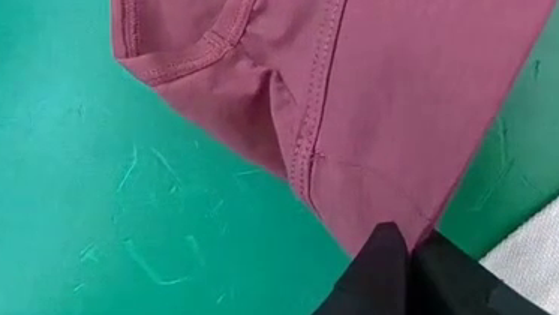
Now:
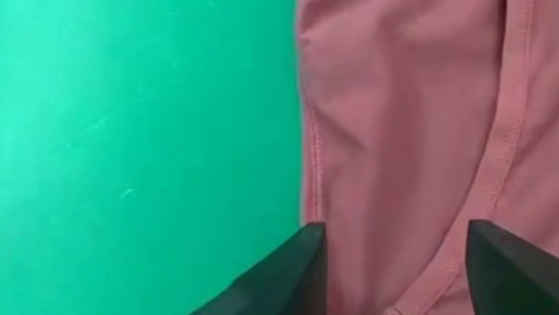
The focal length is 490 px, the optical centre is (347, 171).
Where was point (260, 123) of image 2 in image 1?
out of view
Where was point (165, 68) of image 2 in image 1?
out of view
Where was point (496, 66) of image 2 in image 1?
out of view
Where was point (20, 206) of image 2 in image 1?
out of view
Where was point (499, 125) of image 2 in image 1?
out of view
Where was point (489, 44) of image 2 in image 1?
out of view
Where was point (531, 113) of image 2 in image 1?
out of view
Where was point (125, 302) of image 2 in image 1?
out of view
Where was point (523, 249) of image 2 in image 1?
on the gripper
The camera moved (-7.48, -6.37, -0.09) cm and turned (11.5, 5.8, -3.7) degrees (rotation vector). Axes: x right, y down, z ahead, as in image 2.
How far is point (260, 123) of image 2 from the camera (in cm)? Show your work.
Match in image 1: out of view, so can't triangulate
Depth ≈ 16.0 cm
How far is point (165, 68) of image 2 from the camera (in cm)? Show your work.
Match in image 1: out of view, so can't triangulate
Depth ≈ 16.5 cm
